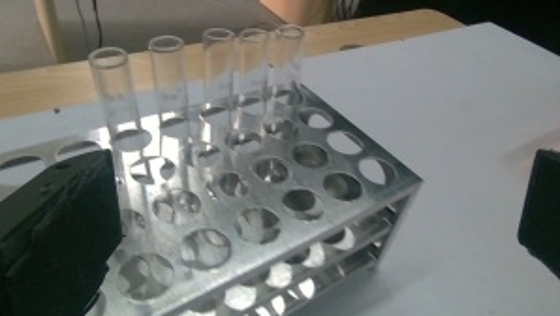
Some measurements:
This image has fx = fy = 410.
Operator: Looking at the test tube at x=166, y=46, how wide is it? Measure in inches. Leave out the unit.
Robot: 0.5
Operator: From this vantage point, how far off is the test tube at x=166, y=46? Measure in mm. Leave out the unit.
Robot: 177
